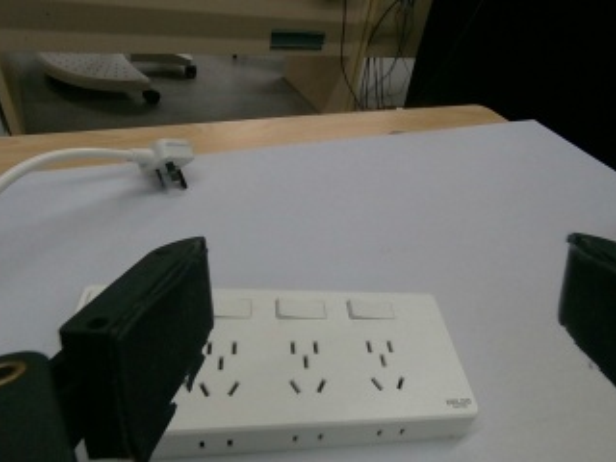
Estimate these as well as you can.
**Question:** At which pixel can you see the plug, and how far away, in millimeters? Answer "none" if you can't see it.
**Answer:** (166, 158), 338 mm

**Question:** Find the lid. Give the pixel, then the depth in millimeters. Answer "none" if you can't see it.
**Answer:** none

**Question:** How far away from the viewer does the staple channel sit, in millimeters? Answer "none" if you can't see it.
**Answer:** none

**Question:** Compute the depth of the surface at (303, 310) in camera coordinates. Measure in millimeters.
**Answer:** 250 mm

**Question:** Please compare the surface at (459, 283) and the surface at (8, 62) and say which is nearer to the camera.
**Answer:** The surface at (459, 283)

